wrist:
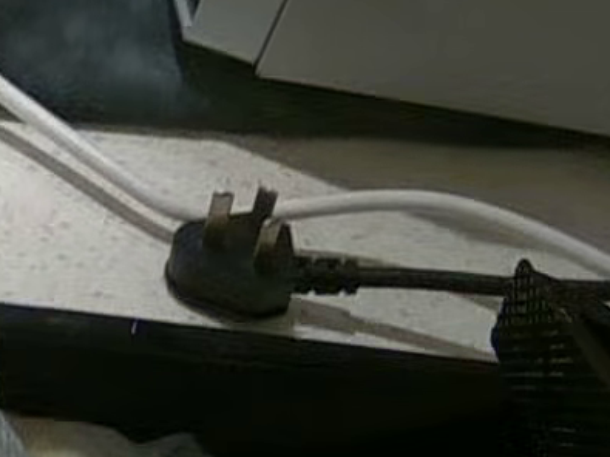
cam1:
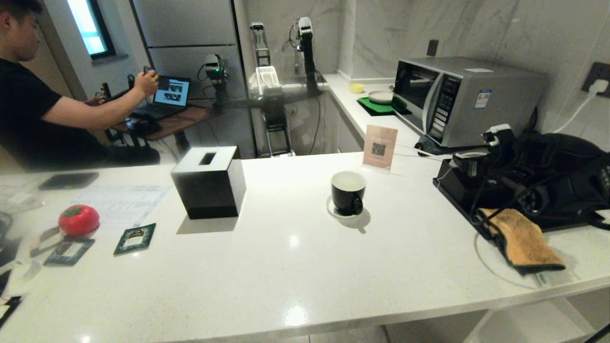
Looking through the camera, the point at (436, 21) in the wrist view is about 14.0 in away.
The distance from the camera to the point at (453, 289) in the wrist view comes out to 13.5 in.
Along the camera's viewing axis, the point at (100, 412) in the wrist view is 6.5 in out.
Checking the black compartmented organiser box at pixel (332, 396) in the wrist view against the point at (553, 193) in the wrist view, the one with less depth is the black compartmented organiser box at pixel (332, 396) in the wrist view.
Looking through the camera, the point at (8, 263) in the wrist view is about 10.9 in away.
